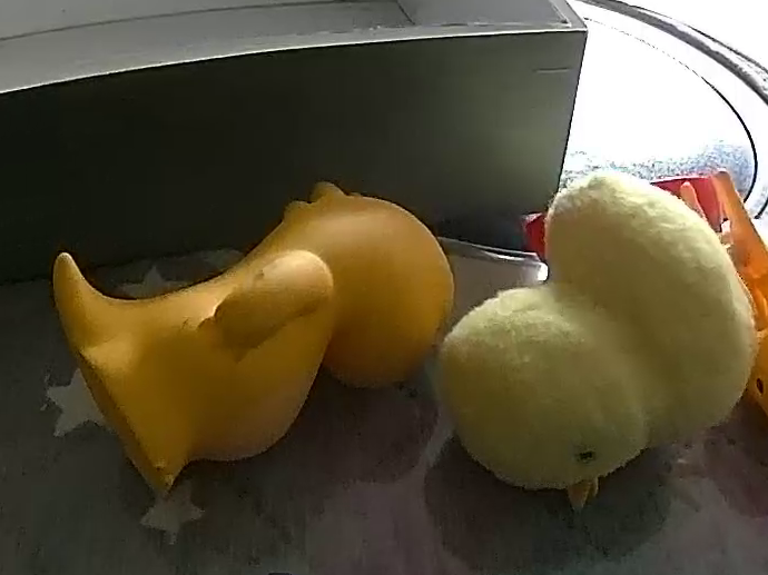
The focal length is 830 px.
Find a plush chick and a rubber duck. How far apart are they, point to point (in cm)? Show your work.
Plush chick: at (600, 363), depth: about 17.4 cm
Rubber duck: at (198, 373), depth: about 16.6 cm
Offset in the image plane: about 8.4 cm
Depth offset = 17.4 - 16.6 = 0.8 cm
Straight-line distance = sqrt(offset in the image plane^2 + depth offset^2) = sqrt(8.4^2 + 0.8^2) = 8.4 cm
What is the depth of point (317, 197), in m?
0.200
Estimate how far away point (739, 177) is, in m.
0.309
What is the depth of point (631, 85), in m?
0.354
